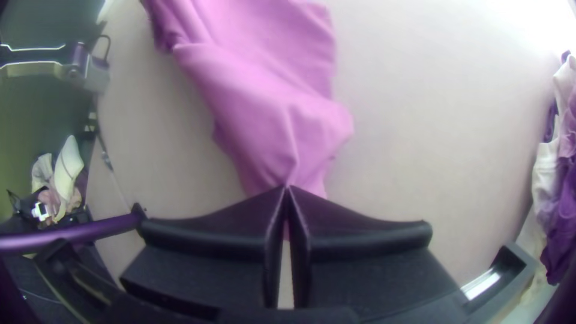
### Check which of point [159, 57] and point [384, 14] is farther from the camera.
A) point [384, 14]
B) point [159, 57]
B

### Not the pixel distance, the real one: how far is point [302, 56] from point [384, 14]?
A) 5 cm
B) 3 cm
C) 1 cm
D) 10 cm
D

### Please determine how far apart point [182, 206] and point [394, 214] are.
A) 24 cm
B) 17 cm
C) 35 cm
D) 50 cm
A

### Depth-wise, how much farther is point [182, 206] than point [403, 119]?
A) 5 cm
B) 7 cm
B

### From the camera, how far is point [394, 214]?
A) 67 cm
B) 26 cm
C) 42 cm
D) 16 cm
D

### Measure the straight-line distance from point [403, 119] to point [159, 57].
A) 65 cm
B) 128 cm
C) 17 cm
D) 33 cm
D

